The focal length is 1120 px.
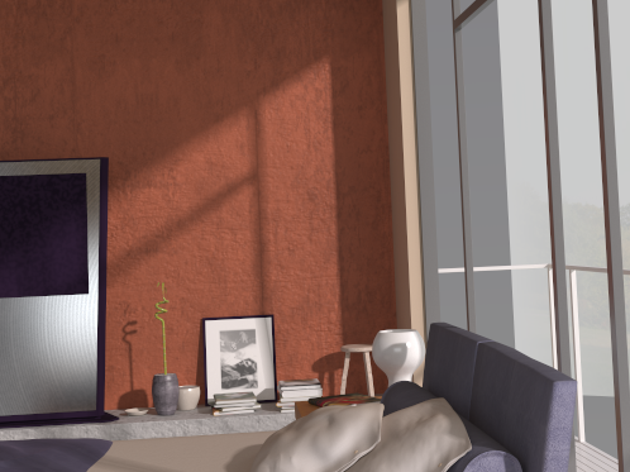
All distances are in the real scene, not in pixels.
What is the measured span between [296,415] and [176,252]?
2443mm

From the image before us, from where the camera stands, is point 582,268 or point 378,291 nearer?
point 582,268

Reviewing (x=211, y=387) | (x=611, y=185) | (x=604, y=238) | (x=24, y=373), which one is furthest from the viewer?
(x=604, y=238)

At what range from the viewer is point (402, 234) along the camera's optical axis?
22.9 ft

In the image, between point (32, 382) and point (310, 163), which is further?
point (310, 163)

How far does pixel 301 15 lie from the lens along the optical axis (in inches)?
290

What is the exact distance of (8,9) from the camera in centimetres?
720

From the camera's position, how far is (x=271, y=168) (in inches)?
289

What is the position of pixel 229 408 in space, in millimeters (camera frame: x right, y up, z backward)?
(-508, -1023, -6800)

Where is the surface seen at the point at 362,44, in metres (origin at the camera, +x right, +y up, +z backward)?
(0.32, 1.27, -7.39)

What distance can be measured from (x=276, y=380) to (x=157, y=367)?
766 mm

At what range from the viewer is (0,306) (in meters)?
6.76

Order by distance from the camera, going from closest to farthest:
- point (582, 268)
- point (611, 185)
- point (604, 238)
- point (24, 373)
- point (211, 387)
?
point (611, 185), point (582, 268), point (24, 373), point (211, 387), point (604, 238)

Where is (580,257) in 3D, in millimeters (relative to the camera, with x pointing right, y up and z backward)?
(5672, -456, -23927)

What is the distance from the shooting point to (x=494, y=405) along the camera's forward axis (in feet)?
10.9

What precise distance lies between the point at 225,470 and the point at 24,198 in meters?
3.54

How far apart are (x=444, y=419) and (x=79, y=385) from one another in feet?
13.2

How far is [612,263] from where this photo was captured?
3.64 metres

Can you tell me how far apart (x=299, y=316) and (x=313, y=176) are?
36.2 inches

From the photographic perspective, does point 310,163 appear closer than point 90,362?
No

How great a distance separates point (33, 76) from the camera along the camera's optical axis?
721 cm

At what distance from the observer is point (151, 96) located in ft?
23.9

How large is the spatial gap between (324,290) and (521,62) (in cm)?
1825
